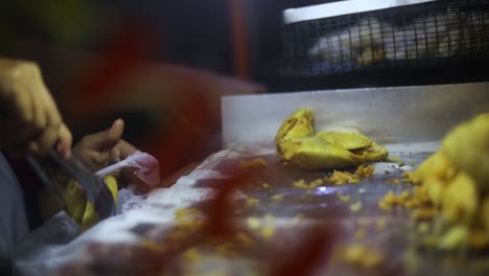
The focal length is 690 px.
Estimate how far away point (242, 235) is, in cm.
77.1
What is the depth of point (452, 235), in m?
0.712
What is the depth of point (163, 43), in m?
0.974
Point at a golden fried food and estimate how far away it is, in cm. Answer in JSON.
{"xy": [323, 144], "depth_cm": 106.2}
